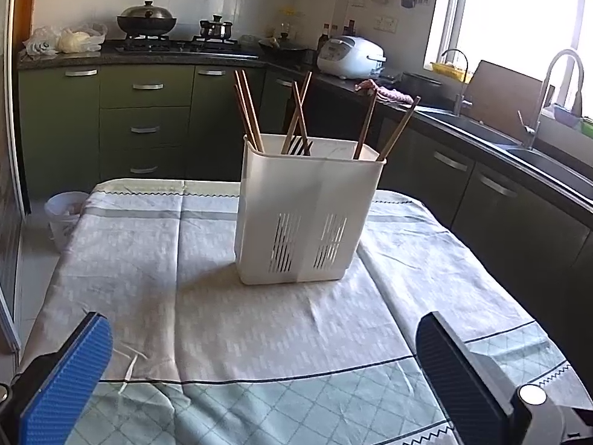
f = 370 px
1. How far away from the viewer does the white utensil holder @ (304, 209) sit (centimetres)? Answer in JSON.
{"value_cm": 37.4}
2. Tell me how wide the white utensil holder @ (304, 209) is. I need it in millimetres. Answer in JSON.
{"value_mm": 139}
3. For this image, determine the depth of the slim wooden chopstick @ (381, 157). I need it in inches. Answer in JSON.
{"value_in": 14.6}
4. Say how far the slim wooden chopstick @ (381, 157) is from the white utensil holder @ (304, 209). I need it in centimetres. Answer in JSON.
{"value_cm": 9.8}
